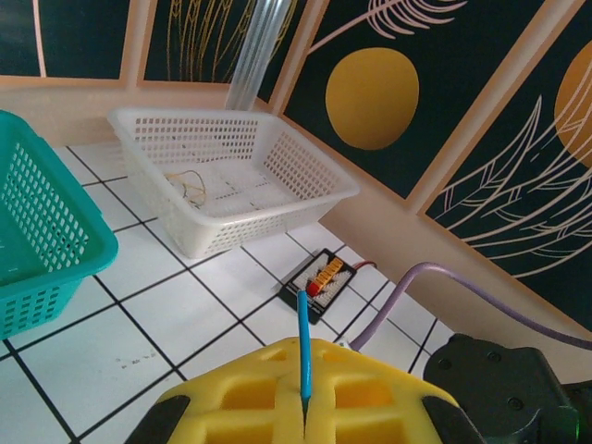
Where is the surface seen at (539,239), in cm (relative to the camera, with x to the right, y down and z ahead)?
(38.2, 2.3, 56.5)

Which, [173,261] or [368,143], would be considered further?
[368,143]

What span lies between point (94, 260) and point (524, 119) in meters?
0.59

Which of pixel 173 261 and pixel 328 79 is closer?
pixel 173 261

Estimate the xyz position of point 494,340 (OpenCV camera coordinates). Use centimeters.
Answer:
(35.3, 20.6, 64.0)

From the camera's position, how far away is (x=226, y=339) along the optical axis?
1.387 ft

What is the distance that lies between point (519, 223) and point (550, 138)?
0.13 meters

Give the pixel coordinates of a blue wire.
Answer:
(303, 342)

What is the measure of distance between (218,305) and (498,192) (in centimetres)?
46.3

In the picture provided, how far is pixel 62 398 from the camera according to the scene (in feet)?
1.02

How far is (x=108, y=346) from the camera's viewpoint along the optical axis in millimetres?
362

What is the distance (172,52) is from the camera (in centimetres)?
61.0

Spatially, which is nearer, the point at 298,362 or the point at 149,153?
the point at 298,362

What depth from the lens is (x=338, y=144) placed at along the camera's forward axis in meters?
0.71

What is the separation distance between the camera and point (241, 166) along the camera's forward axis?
72.9 cm

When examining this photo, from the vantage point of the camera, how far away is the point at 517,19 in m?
0.51

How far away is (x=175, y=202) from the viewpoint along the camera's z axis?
413 millimetres

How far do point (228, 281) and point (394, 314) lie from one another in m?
0.27
